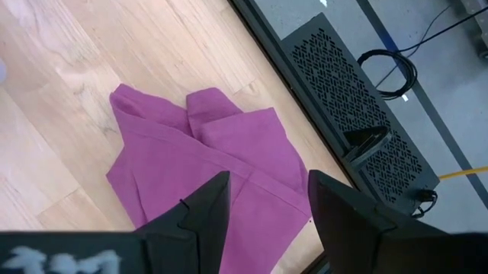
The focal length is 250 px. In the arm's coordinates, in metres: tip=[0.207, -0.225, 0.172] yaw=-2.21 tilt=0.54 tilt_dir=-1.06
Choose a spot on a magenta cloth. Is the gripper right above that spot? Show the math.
Magenta cloth: at (206, 167)
Spot straight below the gripper: (217, 174)
Offset right in the picture ≈ -0.015 m
Offset up in the picture ≈ 0.007 m
Picture right, in the arm's axes = (cos(yaw), sin(yaw)) = (cos(-2.21), sin(-2.21)) = (-0.597, -0.803)
Picture up, in the arm's axes = (-sin(yaw), cos(yaw)) = (0.803, -0.597)
Move = offset right * picture right + offset up * picture up = -0.015 * (-0.597, -0.803) + 0.007 * (0.803, -0.597) = (0.015, 0.008) m
New position = tip + move = (0.207, -0.225) + (0.015, 0.008) = (0.222, -0.217) m
Length of the move = sqrt(0.015^2 + 0.008^2) = 0.017 m
Lined up (within 0.02 m)? 0.017 < 0.02, so yes
